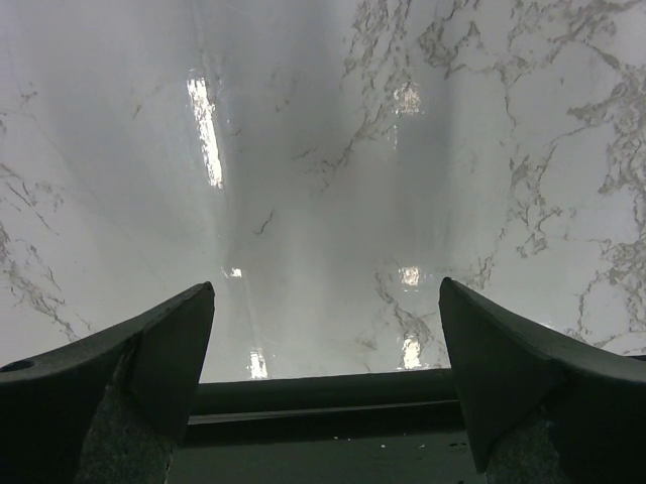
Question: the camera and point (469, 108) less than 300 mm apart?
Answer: yes

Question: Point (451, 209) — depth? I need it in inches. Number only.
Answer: 6.1

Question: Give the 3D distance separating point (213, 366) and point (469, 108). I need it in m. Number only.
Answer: 0.156

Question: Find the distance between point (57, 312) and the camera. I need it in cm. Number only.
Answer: 17.4

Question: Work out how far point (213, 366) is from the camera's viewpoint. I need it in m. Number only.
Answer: 0.186

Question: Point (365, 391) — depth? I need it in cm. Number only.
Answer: 19.4

